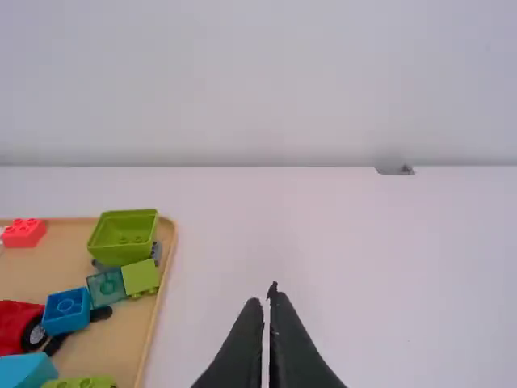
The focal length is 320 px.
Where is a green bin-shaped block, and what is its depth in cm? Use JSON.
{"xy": [123, 233], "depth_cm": 36.8}
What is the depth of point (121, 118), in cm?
54.3
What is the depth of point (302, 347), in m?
0.063
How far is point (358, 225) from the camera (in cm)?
42.9
